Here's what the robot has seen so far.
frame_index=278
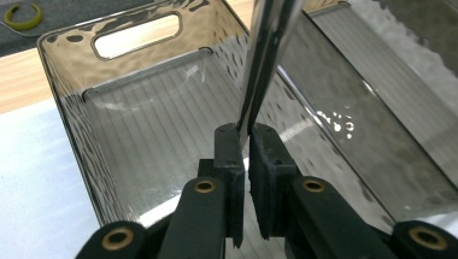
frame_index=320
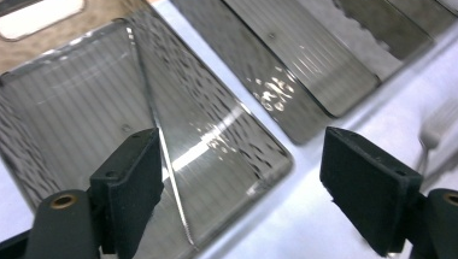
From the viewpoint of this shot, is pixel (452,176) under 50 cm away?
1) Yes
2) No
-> 1) Yes
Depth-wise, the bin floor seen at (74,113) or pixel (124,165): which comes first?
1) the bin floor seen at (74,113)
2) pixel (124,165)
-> 2) pixel (124,165)
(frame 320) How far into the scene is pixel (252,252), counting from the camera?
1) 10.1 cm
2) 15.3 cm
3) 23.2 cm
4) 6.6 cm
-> 3) 23.2 cm
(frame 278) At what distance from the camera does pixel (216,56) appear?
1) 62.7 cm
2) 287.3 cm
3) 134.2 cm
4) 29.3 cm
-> 4) 29.3 cm
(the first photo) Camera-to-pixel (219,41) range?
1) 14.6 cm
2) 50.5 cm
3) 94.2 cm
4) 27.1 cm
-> 4) 27.1 cm
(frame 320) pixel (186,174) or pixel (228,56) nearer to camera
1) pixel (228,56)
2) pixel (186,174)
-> 2) pixel (186,174)
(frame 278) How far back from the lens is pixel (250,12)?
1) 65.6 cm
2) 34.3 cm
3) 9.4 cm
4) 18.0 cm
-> 2) 34.3 cm
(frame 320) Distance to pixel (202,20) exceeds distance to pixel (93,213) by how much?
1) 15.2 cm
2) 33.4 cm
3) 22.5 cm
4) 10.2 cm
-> 3) 22.5 cm
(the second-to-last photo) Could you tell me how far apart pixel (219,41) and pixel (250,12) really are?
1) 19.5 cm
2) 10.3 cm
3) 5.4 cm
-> 2) 10.3 cm
